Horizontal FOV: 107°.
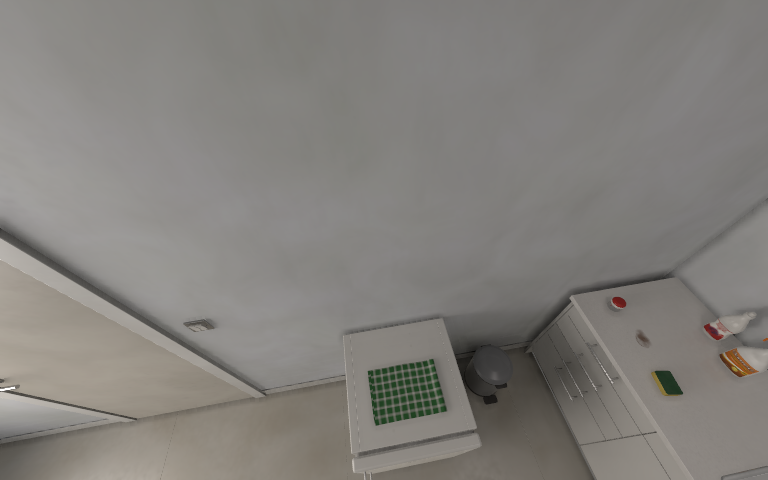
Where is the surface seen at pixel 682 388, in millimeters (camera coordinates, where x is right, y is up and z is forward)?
(1298, -646, 1235)

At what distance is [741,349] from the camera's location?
3.998ft

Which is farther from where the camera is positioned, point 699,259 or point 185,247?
point 699,259

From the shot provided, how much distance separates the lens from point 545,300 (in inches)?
64.50

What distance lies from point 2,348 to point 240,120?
143.6 centimetres

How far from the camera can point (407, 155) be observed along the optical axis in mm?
745

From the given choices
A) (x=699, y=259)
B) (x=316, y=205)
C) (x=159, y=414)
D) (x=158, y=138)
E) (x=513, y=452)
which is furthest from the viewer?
(x=159, y=414)

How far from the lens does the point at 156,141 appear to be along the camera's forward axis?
615 millimetres

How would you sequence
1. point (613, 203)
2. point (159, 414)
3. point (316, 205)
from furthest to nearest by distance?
1. point (159, 414)
2. point (613, 203)
3. point (316, 205)

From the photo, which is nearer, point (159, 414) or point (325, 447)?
point (325, 447)

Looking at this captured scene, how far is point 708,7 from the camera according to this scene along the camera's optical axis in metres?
0.589

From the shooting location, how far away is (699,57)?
669 millimetres

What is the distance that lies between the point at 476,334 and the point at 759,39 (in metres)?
1.667

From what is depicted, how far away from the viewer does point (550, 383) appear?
193.7 centimetres

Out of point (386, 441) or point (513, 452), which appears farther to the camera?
point (513, 452)

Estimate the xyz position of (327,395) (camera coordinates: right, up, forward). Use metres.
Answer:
(-0.418, -1.150, 2.102)

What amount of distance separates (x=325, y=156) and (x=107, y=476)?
2.672 metres

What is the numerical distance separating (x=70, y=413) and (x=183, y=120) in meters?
2.382

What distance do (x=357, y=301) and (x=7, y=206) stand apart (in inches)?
41.44

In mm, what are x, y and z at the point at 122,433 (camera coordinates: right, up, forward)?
(-1846, -1366, 2006)

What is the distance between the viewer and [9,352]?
3.704 ft

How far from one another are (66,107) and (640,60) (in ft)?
3.963

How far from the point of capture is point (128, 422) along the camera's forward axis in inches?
80.64
